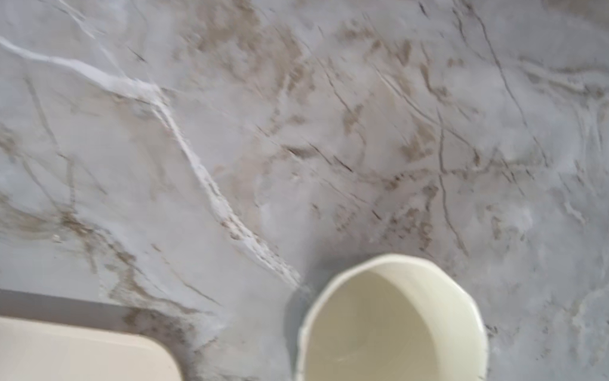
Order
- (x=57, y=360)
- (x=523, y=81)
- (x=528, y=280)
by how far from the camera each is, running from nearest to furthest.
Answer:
(x=57, y=360) → (x=528, y=280) → (x=523, y=81)

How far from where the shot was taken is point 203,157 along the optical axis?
0.285 meters

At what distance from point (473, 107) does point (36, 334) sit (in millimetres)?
335

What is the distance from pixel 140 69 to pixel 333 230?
172 mm

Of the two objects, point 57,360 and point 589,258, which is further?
point 589,258

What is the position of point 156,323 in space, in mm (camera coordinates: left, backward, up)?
(101, -267, -85)

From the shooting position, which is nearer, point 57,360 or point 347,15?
point 57,360

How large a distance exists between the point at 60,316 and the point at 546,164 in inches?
13.92

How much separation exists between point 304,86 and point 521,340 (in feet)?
0.748

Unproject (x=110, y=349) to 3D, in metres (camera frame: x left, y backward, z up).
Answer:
(0.129, -0.260, -0.099)

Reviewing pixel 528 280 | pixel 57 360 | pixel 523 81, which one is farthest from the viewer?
pixel 523 81

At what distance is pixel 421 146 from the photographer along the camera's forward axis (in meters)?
0.292

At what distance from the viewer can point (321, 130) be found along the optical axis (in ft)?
0.955

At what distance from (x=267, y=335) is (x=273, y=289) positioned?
0.029m

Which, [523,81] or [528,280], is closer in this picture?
[528,280]

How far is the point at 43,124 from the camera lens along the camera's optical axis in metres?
0.285

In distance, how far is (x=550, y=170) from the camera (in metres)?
0.292

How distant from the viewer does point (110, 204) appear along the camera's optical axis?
0.278 meters

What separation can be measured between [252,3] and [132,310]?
218 millimetres

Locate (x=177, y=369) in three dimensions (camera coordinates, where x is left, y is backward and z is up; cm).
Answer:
(8.1, -24.8, -10.7)

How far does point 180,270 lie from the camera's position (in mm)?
273

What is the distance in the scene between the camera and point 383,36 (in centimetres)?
30.3

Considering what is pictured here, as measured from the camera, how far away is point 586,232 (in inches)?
11.26
